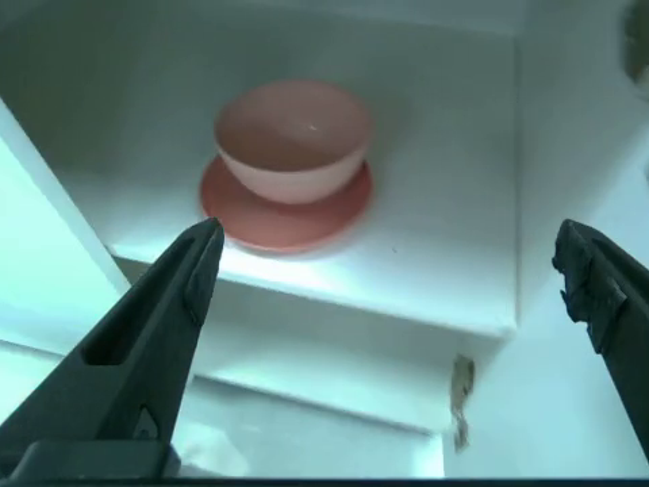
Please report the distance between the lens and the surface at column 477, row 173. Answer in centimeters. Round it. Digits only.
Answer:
44
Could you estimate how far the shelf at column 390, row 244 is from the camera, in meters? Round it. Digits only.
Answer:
0.40
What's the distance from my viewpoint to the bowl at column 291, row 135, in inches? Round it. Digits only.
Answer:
18
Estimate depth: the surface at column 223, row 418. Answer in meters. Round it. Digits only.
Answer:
0.70
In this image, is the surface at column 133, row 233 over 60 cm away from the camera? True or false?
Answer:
False.
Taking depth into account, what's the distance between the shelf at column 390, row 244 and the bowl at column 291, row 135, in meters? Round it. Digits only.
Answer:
0.15
